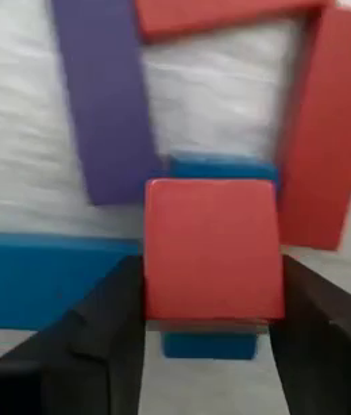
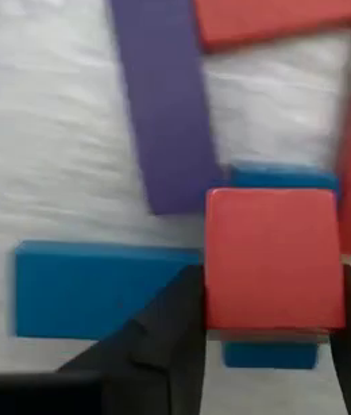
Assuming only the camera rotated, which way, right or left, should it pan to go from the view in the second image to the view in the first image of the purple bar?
right
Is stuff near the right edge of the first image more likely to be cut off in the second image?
yes
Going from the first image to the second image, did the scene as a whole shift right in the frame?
yes
